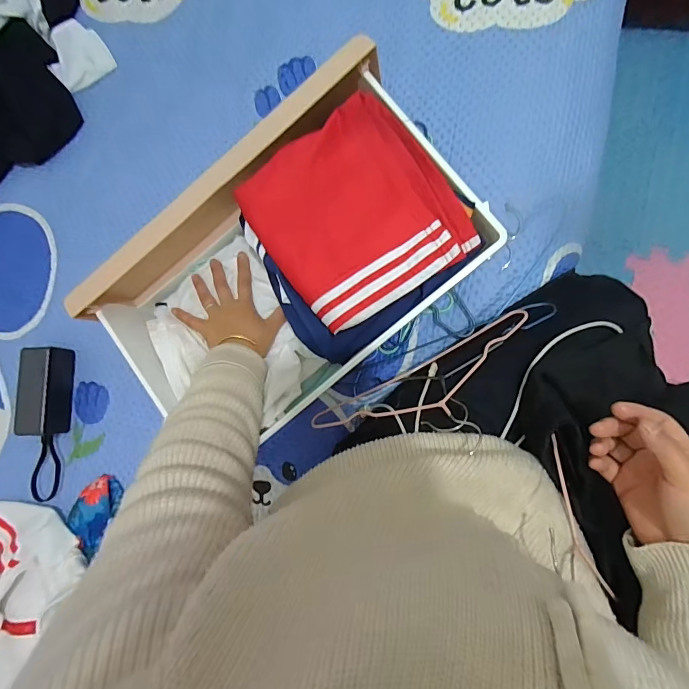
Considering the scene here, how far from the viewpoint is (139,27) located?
2.109ft

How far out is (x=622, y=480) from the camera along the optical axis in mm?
369

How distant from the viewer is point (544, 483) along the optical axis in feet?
1.21

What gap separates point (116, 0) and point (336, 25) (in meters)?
0.37

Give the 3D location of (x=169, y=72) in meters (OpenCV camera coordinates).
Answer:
(-0.275, -0.428, 0.634)

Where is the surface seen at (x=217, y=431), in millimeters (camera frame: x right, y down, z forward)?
(-122, 83, 387)

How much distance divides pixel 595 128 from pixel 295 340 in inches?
20.17

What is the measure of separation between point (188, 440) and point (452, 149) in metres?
0.50

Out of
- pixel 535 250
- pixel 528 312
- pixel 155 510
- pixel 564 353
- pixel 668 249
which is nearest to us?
pixel 155 510

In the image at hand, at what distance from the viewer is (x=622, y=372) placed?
0.45m

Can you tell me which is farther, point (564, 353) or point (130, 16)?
point (130, 16)

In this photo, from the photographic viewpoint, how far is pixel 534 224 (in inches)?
21.06

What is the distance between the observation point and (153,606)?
0.601 feet

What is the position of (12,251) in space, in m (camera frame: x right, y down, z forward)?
(-0.531, -0.149, 0.644)

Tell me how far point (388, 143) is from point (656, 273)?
2.754ft

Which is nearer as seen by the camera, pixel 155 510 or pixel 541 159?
pixel 155 510

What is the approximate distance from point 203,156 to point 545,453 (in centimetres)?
62.1

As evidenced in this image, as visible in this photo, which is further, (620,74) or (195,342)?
(620,74)

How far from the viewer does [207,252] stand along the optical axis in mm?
574

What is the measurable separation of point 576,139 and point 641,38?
0.70m

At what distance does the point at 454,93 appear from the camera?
1.842 ft

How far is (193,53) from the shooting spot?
62.4 centimetres

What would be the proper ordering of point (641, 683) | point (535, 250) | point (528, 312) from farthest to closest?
1. point (535, 250)
2. point (528, 312)
3. point (641, 683)
